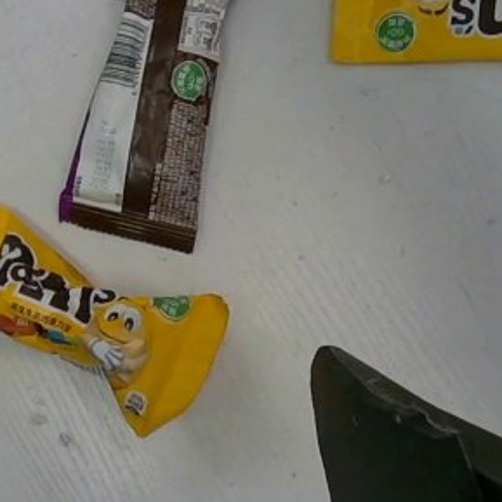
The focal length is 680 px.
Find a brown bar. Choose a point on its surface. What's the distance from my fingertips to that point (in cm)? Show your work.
Where the fingertips would meet: at (128, 362), depth ≈ 14.9 cm
Brown bar: at (153, 94), depth ≈ 28.8 cm
Ahead = object depth - fingertip depth = 28.8 - 14.9 = 13.9 cm
Right of the fingertips ≈ 0.5 cm
Down from the fingertips ≈ -9.8 cm
Straight-line distance = sqrt(ahead^2 + right^2 + down^2) = sqrt(13.9^2 + 0.5^2 + (-9.8)^2) = 17.0 cm
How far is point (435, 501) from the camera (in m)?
0.09
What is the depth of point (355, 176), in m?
0.29
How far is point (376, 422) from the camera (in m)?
0.11
